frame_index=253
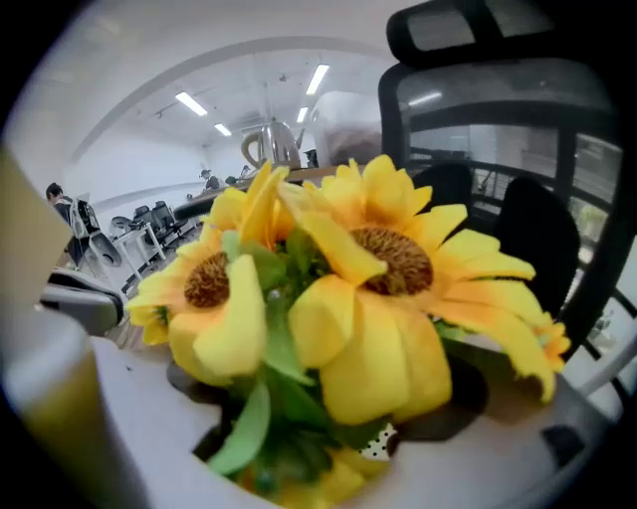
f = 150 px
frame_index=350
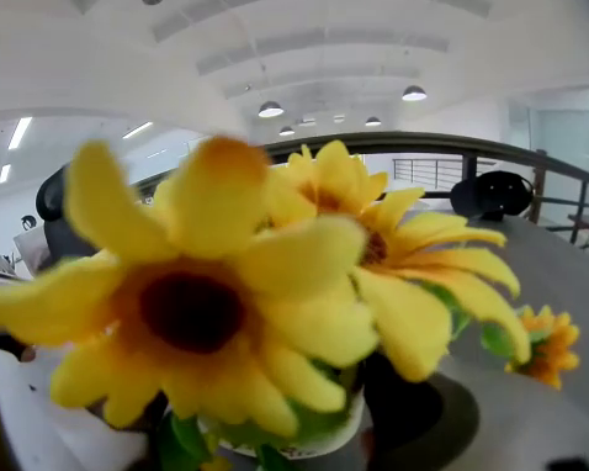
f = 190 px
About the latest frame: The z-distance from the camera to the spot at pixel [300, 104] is 5149 millimeters.
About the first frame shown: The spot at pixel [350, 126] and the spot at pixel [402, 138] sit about 259 millimeters from each other.
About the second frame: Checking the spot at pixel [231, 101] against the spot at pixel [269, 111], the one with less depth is the spot at pixel [269, 111].
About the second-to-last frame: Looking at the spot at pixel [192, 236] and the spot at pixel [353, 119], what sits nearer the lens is the spot at pixel [353, 119].
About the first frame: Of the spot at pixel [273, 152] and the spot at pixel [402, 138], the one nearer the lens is the spot at pixel [402, 138].
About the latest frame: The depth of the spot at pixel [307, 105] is 5243 millimeters.
